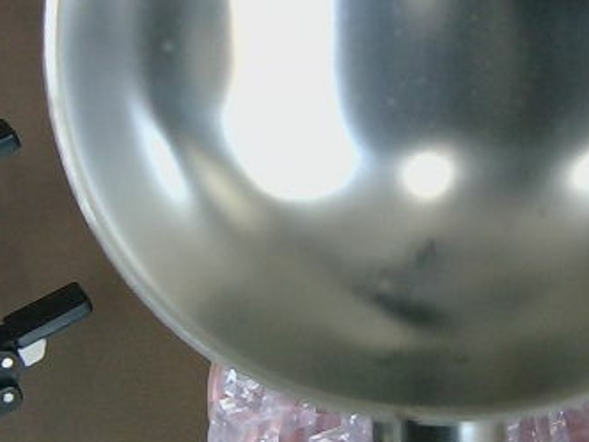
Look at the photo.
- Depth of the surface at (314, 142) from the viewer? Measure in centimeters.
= 13.5
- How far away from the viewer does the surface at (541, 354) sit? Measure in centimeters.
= 12.3
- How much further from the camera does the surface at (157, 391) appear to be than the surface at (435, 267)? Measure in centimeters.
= 36.5
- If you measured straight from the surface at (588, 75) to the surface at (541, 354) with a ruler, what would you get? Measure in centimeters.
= 4.6
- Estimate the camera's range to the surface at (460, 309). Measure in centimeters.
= 12.8
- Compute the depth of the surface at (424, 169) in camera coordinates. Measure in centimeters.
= 13.4
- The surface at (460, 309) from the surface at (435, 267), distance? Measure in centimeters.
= 0.8
